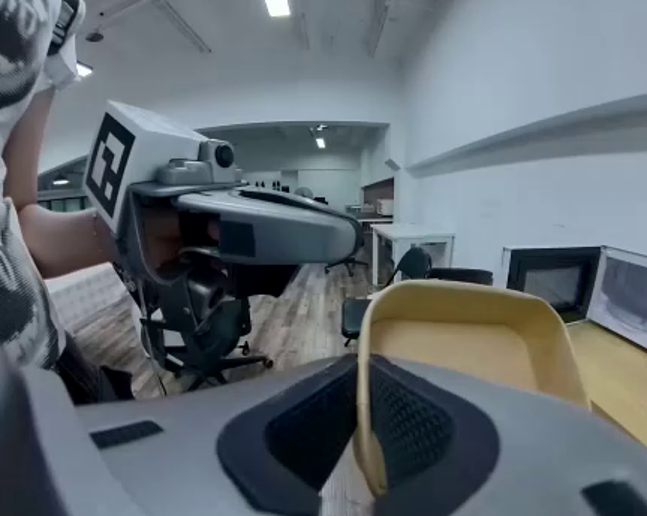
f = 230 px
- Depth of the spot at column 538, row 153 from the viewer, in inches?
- Roughly 32.7 inches
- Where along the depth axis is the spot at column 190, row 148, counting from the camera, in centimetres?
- Roughly 14.7 centimetres
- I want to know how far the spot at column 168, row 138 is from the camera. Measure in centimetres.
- Roughly 13.0 centimetres
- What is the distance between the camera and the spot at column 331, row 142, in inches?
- Roughly 178.9 inches
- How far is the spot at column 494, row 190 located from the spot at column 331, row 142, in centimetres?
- Roughly 399.4 centimetres
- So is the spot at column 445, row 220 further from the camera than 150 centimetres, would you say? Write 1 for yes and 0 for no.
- 1
